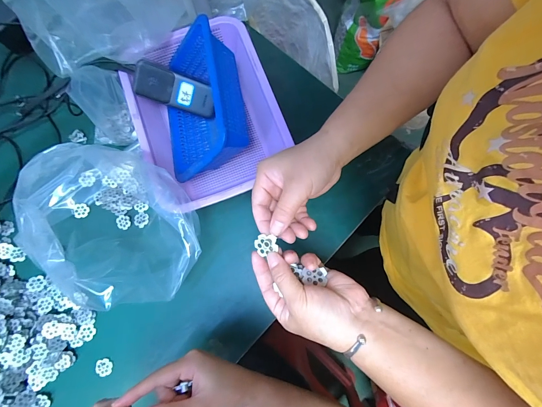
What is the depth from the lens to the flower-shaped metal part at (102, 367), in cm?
44.6
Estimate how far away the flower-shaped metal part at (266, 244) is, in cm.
27.7
